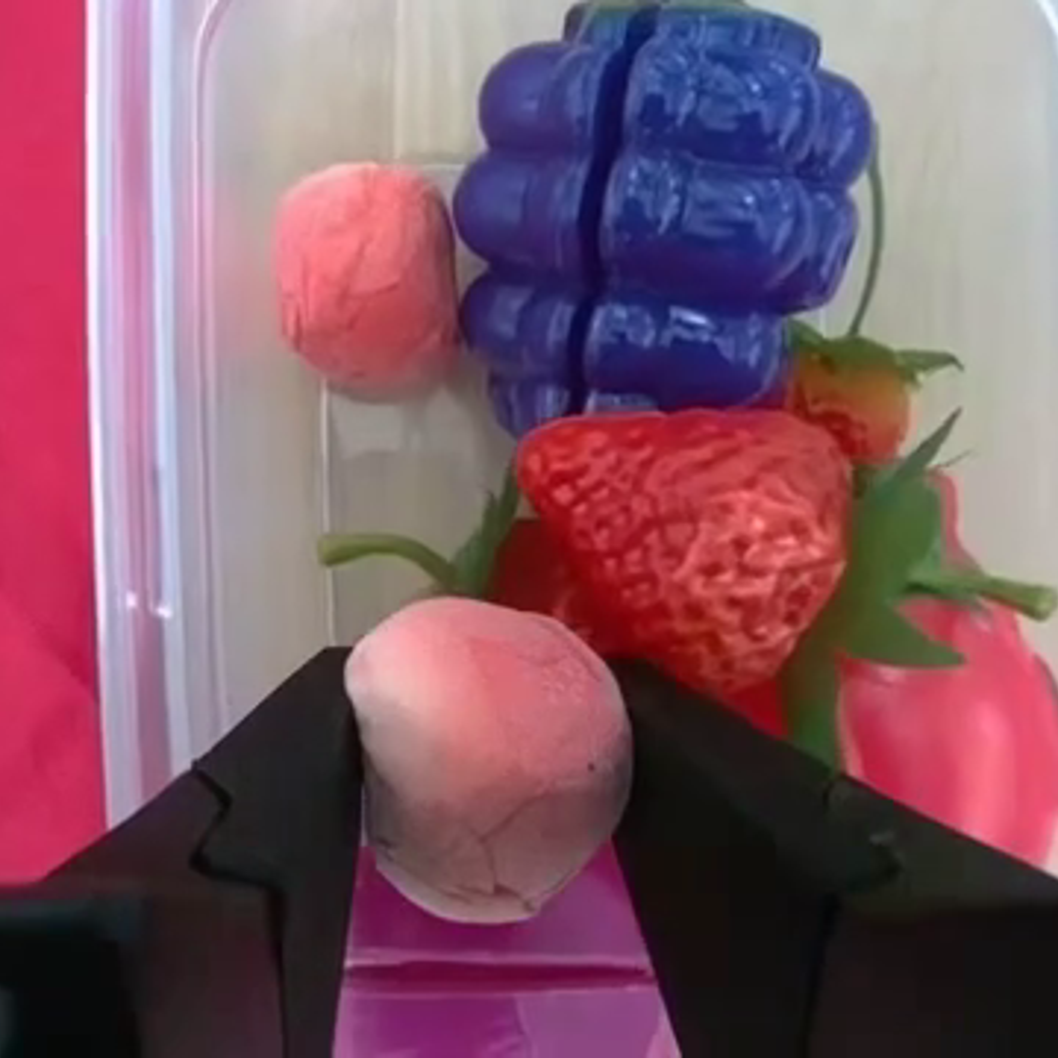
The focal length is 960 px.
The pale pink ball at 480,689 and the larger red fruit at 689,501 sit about 29 millimeters from each other.
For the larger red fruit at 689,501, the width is 27 millimeters.
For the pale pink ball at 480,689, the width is 24 millimeters.
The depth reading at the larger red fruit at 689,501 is 95 millimeters.
